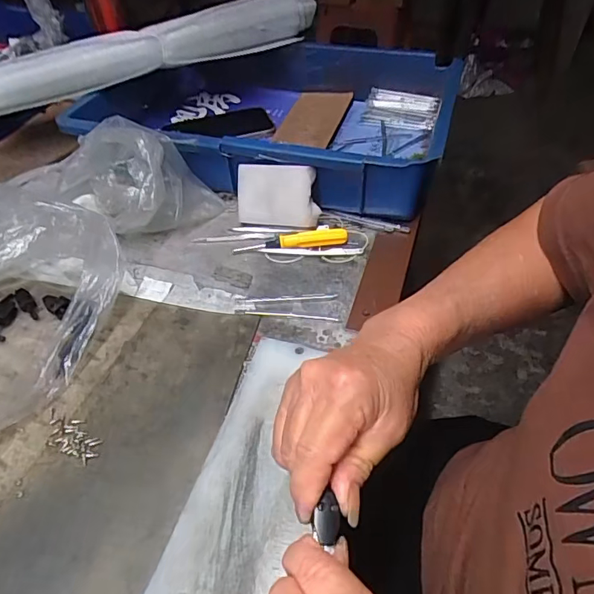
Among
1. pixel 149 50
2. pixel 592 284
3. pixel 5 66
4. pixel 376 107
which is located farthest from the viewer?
pixel 376 107

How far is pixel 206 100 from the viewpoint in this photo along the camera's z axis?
0.70 m

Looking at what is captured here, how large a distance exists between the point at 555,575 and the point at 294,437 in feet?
0.41

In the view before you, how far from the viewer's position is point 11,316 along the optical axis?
16.43 inches

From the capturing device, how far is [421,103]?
0.63m

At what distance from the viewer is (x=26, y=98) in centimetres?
53.3

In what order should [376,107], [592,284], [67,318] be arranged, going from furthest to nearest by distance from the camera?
[376,107] → [67,318] → [592,284]

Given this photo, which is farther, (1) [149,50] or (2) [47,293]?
(1) [149,50]

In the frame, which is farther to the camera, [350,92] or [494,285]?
[350,92]

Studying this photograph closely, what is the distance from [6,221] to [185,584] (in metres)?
0.32

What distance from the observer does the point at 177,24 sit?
1.841ft

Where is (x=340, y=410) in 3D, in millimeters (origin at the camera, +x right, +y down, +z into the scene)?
(21, 54, 224)

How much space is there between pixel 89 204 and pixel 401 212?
323 mm

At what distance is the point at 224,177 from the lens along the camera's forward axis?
519 millimetres

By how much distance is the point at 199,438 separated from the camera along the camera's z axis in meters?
0.35

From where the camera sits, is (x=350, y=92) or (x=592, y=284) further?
(x=350, y=92)

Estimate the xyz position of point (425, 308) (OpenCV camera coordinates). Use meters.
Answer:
(0.081, 0.007, 0.297)

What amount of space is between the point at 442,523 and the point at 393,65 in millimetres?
543

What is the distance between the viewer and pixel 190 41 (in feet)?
1.89

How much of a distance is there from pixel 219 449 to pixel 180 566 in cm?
7.5

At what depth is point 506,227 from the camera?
13.64 inches

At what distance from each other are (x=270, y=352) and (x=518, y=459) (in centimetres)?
19.6

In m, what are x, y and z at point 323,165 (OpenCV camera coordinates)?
(0.026, -0.129, 0.462)
